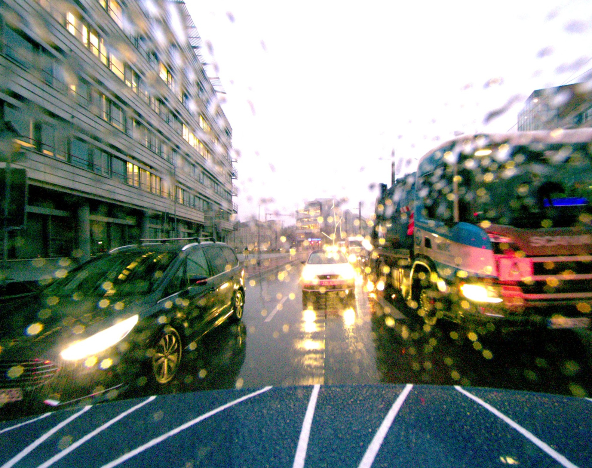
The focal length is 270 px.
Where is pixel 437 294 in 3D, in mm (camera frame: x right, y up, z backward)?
(2129, -912, -3903)

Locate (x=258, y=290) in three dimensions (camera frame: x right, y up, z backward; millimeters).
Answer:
(-1478, -2273, -11101)

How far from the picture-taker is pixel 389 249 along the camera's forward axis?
22.8ft

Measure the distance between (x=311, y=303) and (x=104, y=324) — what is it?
609 centimetres

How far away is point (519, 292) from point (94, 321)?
15.9 ft

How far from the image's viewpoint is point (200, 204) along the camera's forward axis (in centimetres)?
3256

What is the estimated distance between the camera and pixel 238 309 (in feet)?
19.8

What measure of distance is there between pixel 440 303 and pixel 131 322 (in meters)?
4.01

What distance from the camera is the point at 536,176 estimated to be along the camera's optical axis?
4.76 meters

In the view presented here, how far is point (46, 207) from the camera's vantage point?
580 inches

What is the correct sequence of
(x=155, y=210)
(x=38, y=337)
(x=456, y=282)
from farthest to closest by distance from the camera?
1. (x=155, y=210)
2. (x=456, y=282)
3. (x=38, y=337)

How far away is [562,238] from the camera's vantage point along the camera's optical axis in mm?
3133

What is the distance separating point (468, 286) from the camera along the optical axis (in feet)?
10.8

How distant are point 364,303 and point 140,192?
18802 millimetres

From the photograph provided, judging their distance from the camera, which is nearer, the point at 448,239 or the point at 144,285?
the point at 448,239

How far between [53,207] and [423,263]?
18.0m

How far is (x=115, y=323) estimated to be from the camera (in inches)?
110

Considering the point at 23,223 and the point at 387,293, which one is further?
the point at 23,223

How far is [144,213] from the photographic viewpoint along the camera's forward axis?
71.8ft

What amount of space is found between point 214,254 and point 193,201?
27193 millimetres

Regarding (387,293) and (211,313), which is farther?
(387,293)

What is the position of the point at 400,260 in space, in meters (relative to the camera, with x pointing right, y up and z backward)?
(2.33, -0.59, -5.85)

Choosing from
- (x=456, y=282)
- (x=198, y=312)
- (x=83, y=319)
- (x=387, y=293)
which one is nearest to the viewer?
(x=83, y=319)
